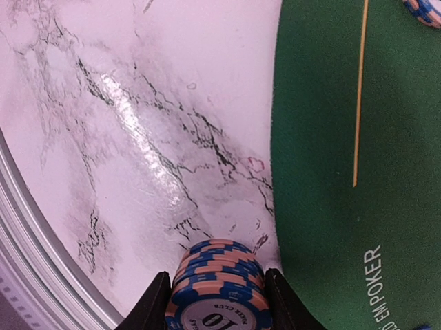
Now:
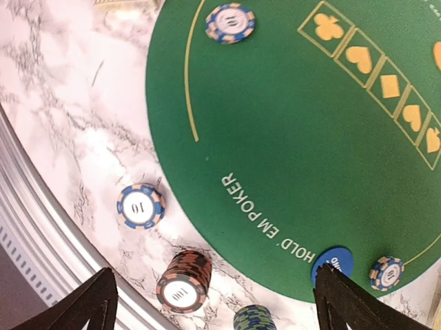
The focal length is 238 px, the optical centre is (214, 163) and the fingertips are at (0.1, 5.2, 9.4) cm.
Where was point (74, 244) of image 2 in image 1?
[76, 290]
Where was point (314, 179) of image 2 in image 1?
out of view
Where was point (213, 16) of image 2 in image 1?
out of view
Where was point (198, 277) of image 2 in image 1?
out of view
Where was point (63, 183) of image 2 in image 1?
[59, 199]
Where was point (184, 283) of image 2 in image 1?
out of view
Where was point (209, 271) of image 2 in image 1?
out of view
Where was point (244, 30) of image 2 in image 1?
out of view
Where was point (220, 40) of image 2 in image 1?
[418, 12]
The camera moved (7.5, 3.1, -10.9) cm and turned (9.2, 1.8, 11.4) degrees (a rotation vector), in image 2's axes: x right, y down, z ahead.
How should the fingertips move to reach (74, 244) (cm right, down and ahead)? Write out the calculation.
In image 1: (76, 290)
Lens distortion: too large to triangulate
Depth by eye ≈ 21.2 cm
Right of the camera ≈ -14.8 cm
Down from the camera ≈ 8.6 cm
From the fingertips = (right, down, depth) - fingertips = (-14.8, 8.6, 21.2) - (0.1, 5.2, 9.4) = (-14.9, 3.4, 11.8) cm
Would the fingertips close on that exact spot? no
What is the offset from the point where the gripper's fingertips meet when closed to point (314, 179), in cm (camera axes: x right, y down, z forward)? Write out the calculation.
In image 1: out of view, so can't triangulate
Depth by eye ≈ 20.1 cm
Right of the camera ≈ 9.0 cm
Down from the camera ≈ 1.5 cm
From the fingertips = (right, down, depth) - fingertips = (9.0, 1.5, 20.1) - (0.1, 5.2, 9.4) = (8.9, -3.7, 10.7) cm
Would the fingertips close on that exact spot? no
